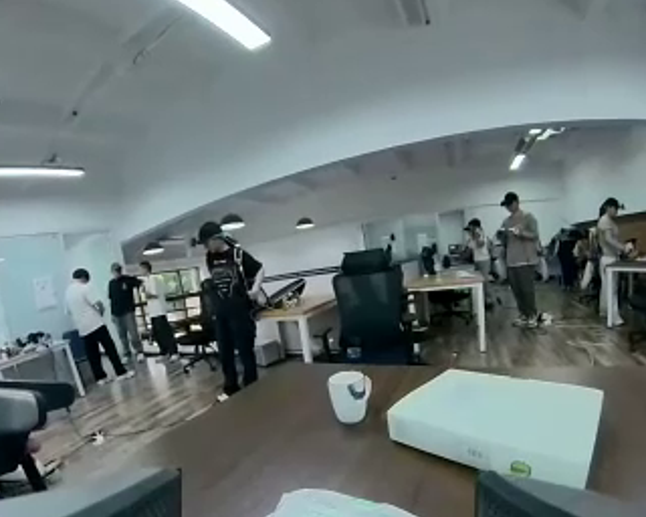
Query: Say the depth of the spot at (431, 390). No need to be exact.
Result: 21 in.
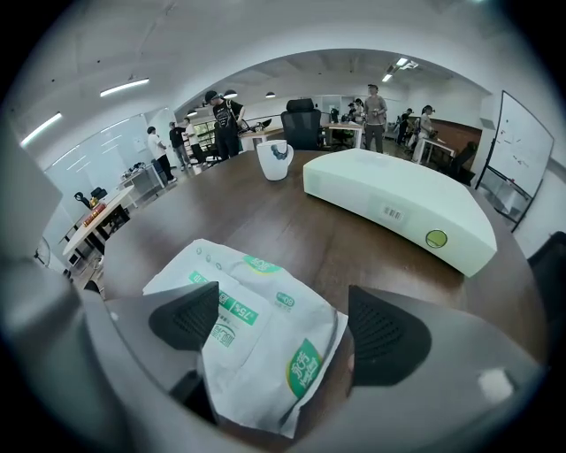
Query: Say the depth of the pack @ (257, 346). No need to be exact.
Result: 3 in.
